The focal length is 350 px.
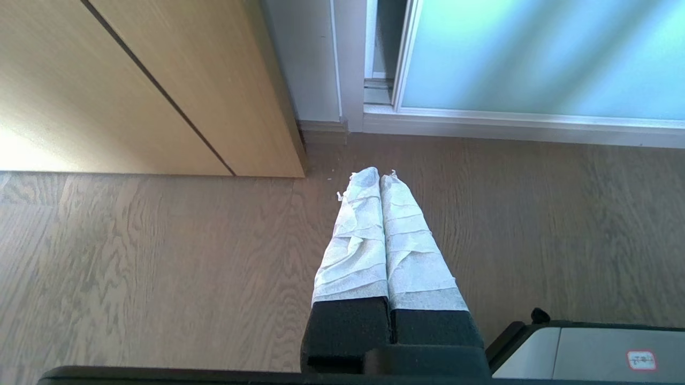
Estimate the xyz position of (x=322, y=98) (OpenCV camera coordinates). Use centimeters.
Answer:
(-4.0, -18.4, 65.3)

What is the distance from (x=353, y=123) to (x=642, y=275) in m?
0.654

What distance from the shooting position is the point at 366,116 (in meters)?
0.750

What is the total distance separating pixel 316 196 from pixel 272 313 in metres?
0.248

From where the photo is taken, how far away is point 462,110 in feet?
2.396

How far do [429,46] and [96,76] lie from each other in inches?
18.77

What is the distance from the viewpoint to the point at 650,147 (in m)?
0.775

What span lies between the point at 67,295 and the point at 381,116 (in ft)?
2.373

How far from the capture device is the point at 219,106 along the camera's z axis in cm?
49.4

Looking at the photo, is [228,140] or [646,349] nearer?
[646,349]

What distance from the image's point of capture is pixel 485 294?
2.211ft

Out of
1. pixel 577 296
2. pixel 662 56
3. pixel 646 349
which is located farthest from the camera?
pixel 577 296

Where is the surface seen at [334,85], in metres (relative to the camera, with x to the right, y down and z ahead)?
(-0.017, -0.198, 0.617)

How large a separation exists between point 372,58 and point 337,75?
0.427 feet

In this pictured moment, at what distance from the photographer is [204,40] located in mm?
374

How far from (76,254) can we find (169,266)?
199mm

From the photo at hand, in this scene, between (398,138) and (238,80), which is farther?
(398,138)

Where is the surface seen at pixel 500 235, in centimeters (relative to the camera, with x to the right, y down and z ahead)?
(32.1, 7.9, 71.6)

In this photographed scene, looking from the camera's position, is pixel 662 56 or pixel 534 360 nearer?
pixel 534 360

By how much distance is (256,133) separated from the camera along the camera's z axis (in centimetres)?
56.2

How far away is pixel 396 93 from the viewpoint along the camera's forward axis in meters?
0.684

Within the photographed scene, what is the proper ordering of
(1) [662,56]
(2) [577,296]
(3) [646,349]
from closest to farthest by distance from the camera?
1. (3) [646,349]
2. (1) [662,56]
3. (2) [577,296]

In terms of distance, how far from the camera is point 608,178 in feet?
2.471
